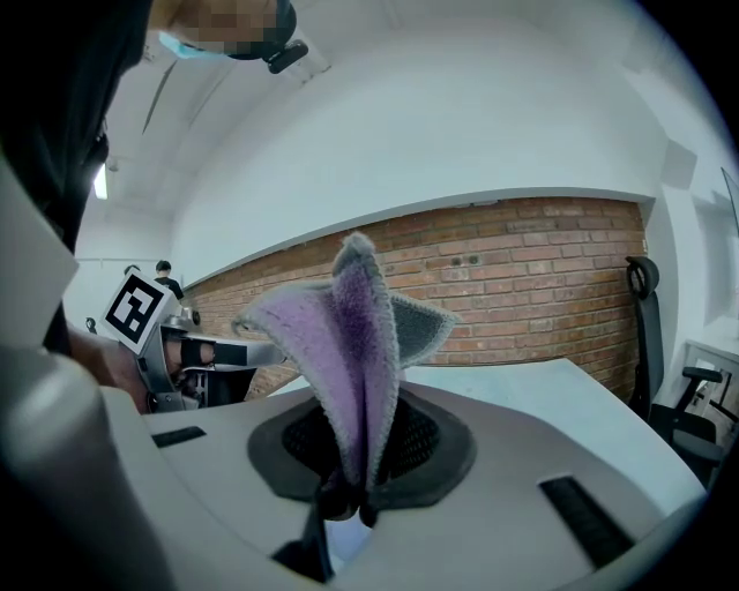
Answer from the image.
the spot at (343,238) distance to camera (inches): 33.7
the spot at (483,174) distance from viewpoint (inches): 19.1
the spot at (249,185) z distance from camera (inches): 38.1
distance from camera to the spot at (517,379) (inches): 18.0
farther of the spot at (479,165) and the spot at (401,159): spot at (401,159)
